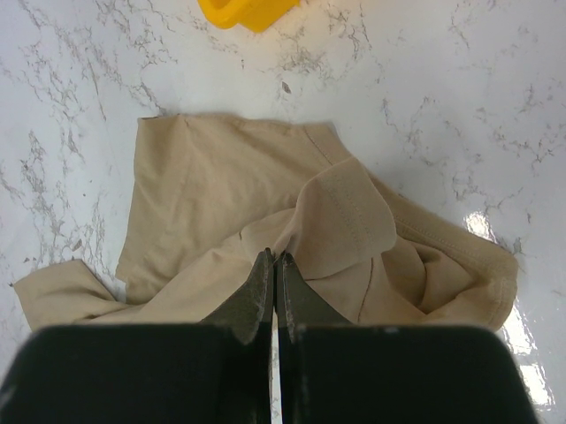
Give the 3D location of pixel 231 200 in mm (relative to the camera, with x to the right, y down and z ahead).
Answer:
(-50, -12, 344)

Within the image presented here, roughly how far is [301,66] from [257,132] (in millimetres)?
71

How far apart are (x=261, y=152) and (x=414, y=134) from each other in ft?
0.436

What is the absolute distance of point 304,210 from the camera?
0.572ft

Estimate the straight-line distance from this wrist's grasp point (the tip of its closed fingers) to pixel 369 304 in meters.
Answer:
0.109

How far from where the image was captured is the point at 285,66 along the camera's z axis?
1.040 ft

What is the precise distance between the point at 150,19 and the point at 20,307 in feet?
1.557

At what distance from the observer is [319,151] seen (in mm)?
303

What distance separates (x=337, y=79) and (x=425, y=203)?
0.129 meters

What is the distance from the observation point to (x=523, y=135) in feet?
0.792

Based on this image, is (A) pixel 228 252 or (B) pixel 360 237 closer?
(B) pixel 360 237

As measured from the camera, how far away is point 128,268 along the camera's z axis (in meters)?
0.408

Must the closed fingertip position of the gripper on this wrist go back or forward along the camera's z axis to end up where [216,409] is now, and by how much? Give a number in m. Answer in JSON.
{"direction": "back", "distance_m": 0.115}

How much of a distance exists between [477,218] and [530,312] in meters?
0.075

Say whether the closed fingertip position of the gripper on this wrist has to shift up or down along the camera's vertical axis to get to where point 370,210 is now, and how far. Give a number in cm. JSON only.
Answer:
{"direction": "up", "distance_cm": 2.2}

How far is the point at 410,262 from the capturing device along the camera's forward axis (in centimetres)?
26.1

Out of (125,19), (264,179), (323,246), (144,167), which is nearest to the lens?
(323,246)

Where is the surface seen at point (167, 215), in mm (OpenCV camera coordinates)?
(-124, 2, 375)

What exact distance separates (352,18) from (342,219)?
7.68 inches

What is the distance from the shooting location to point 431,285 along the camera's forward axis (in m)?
0.258

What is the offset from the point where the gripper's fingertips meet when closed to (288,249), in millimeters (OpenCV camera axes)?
(5, -5, 4)

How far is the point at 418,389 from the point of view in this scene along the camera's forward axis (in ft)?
0.099

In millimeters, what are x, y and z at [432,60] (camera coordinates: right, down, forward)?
(116, -117, 264)

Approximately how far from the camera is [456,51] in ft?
0.840

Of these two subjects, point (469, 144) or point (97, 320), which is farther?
point (97, 320)

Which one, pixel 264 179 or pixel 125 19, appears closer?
pixel 264 179

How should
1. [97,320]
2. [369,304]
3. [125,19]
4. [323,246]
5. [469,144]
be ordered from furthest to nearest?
1. [97,320]
2. [125,19]
3. [469,144]
4. [369,304]
5. [323,246]
